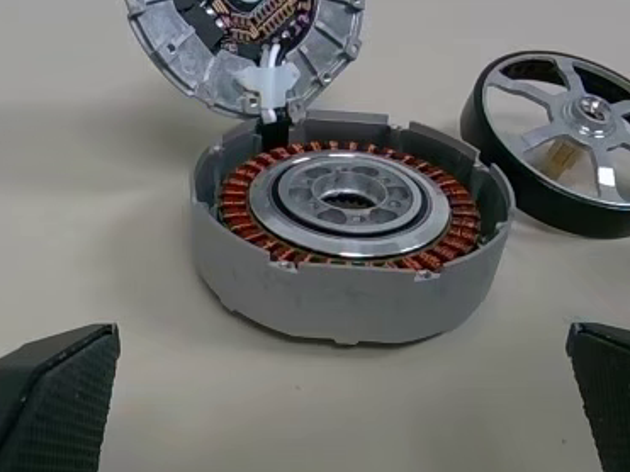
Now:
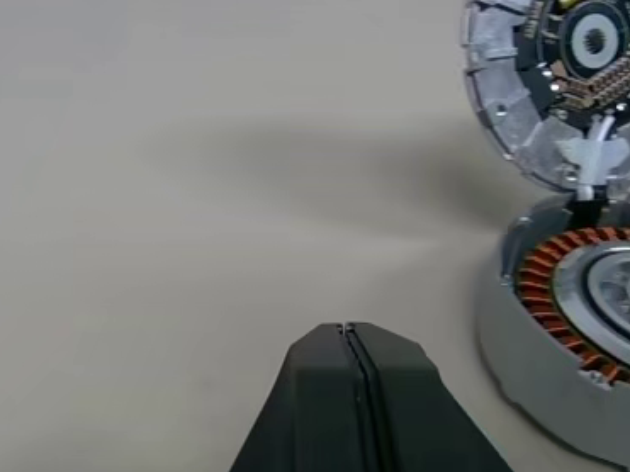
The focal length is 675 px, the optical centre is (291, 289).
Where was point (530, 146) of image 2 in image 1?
[209, 80]
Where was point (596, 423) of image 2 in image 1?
[299, 307]
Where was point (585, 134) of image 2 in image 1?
[257, 63]
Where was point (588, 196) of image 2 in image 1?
[272, 118]
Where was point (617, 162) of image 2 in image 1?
[290, 84]
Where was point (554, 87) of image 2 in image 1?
[219, 23]
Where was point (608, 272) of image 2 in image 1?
[295, 179]
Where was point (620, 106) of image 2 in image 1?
[284, 34]
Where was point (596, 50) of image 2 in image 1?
out of view
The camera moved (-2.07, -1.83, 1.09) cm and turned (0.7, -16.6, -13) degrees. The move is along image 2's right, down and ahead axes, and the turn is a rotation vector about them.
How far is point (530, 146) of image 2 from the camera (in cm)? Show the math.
Match in image 1: (209, 80)
Lens distortion: small
Without the rotation = (209, 80) rotated by (-0.7, 16.6, 13) degrees = (454, 95)
Parallax in x = 454 - 530 = -76 px
Pixels from centre = 454 - 291 = 163 px
Depth = (focal length · move right - pixels from centre · move ahead) / parallax = (675 · (-2.07) - 163 · 1.09) / (-76) = (-1397.25 - 177.67) / (-76) = -1574.92 / (-76) = 20.7 cm
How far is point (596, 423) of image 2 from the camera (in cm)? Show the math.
Match in image 1: (299, 307)
Lens distortion: small
Without the rotation = (299, 307) rotated by (-0.7, 16.6, 13) degrees = (494, 341)
Parallax in x = 494 - 596 = -102 px
Pixels from centre = 494 - 291 = 203 px
Depth = (focal length · move right - pixels from centre · move ahead) / parallax = (675 · (-2.07) - 203 · 1.09) / (-102) = (-1397.25 - 221.27) / (-102) = -1618.52 / (-102) = 15.9 cm
